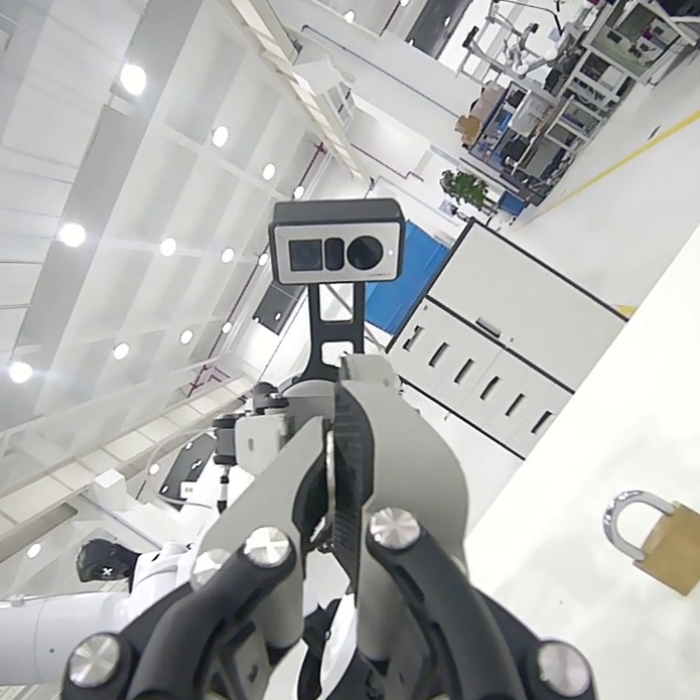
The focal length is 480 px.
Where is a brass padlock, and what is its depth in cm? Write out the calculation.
Location: (681, 544)
Opposite edges: (639, 568), (678, 503)
Apparent span = sqrt((678 - 639)^2 + (568 - 503)^2) = 76 px
Actual span ≈ 4.2 cm
Depth = focal length * actual span / apparent span = 480 * 4.2 / 76 = 26.5 cm
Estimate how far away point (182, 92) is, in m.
4.139
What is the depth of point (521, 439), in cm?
225.8
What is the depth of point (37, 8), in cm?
268.3
